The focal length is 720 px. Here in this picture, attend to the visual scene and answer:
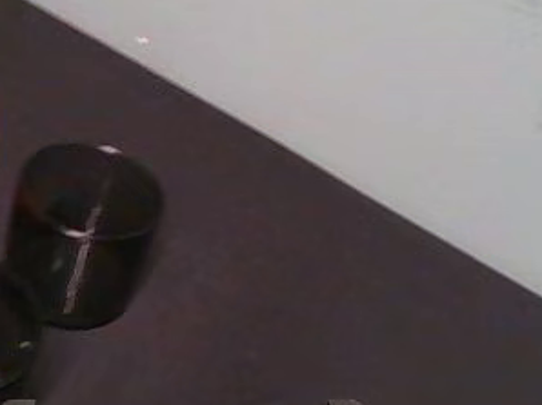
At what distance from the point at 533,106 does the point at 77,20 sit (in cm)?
32.7

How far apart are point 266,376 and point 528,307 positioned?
200 millimetres

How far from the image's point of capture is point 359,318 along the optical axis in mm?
397

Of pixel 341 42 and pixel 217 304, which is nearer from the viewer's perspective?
pixel 217 304

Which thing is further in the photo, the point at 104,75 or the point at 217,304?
the point at 104,75

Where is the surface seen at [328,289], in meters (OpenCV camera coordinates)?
(0.030, 0.048, 0.406)

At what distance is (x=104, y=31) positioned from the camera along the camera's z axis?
537mm

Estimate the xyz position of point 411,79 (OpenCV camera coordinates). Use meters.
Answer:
(0.085, -0.076, 0.462)

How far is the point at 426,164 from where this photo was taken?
1.582ft

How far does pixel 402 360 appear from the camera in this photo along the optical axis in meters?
0.383

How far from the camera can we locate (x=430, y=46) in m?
0.448

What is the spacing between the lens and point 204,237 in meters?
0.402

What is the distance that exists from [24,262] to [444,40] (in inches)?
10.95

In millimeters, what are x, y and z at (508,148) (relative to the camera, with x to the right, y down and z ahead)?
(140, -33, 456)

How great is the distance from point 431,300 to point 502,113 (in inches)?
4.68

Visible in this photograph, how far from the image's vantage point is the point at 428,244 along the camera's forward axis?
47.7cm

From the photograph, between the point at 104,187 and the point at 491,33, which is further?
the point at 491,33

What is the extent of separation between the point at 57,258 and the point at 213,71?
0.258 m

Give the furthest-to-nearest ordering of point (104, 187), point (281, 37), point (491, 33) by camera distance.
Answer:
1. point (281, 37)
2. point (491, 33)
3. point (104, 187)

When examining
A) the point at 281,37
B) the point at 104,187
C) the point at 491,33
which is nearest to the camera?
the point at 104,187

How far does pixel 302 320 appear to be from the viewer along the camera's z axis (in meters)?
0.379

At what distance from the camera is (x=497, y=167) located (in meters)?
0.465

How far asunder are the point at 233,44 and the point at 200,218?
15.0cm
